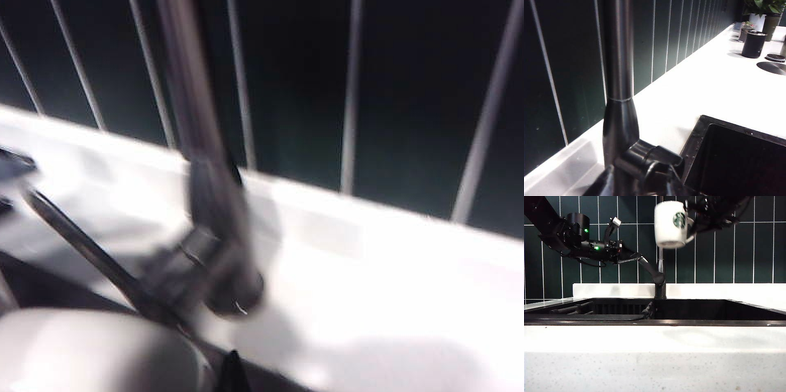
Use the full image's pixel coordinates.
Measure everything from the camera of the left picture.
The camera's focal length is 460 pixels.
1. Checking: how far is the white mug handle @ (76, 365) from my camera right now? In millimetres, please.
74 millimetres
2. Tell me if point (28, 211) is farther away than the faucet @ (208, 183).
Yes
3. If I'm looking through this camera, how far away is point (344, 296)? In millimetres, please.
353 millimetres
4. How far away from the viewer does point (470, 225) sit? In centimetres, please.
31.8 centimetres
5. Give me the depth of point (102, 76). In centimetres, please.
35.6 centimetres
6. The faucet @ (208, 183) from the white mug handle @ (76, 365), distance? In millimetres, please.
201 millimetres
